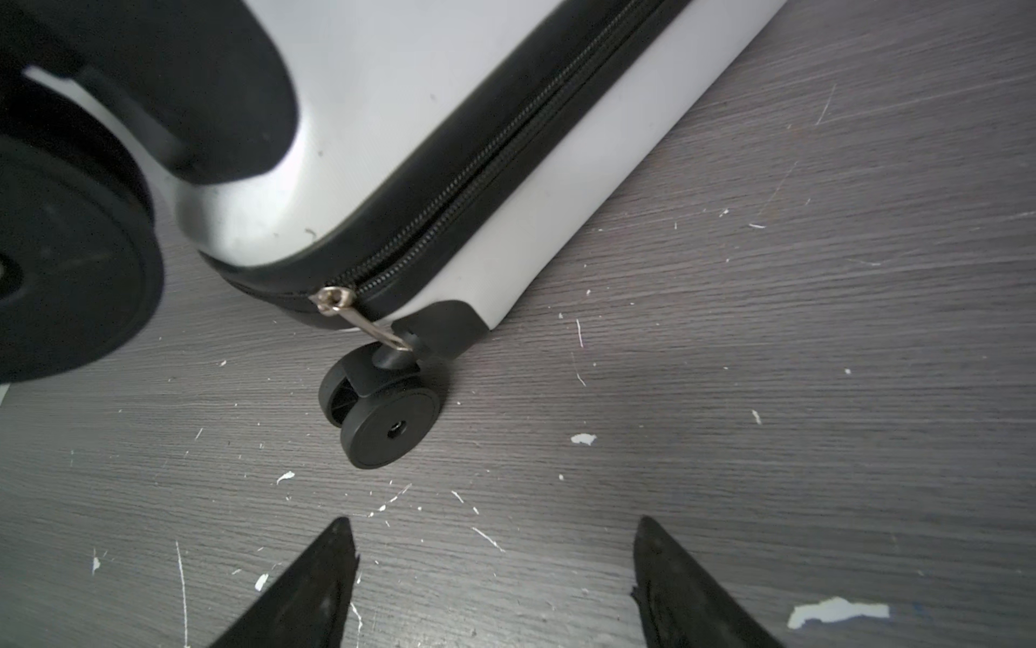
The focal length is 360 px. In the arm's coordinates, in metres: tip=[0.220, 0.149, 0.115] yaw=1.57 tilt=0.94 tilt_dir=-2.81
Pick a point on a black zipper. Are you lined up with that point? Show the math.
Black zipper: pixel (375, 271)
Where the gripper would land if lowered vertically: (578, 511)
Error right in the picture: about -0.036 m
Error up in the picture: about 0.073 m
Picture right, in the arm's axes = (cos(yaw), sin(yaw)) = (cos(1.57), sin(1.57)) = (0.001, 1.000)
Picture up, in the arm's axes = (-sin(yaw), cos(yaw)) = (-1.000, 0.001)
Move = error right * picture right + error up * picture up = -0.036 * (0.001, 1.000) + 0.073 * (-1.000, 0.001) = (-0.073, -0.036) m
Goal = tip + move = (0.220, 0.149) + (-0.073, -0.036) = (0.147, 0.113) m
Distance to move = sqrt((-0.073)^2 + (-0.036)^2) = 0.081 m
Lined up (within 0.02 m)? 0.081 >= 0.02, so no
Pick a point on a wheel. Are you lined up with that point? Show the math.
Wheel: pixel (390, 419)
Where the gripper would land if lowered vertically: (578, 511)
Error right in the picture: about -0.086 m
Error up in the picture: about 0.042 m
Picture right, in the arm's axes = (cos(yaw), sin(yaw)) = (cos(1.57), sin(1.57)) = (0.001, 1.000)
Picture up, in the arm's axes = (-sin(yaw), cos(yaw)) = (-1.000, 0.001)
Move = error right * picture right + error up * picture up = -0.086 * (0.001, 1.000) + 0.042 * (-1.000, 0.001) = (-0.042, -0.086) m
Goal = tip + move = (0.220, 0.149) + (-0.042, -0.086) = (0.178, 0.063) m
Distance to move = sqrt((-0.042)^2 + (-0.086)^2) = 0.096 m
Lined up (within 0.02 m)? 0.096 >= 0.02, so no
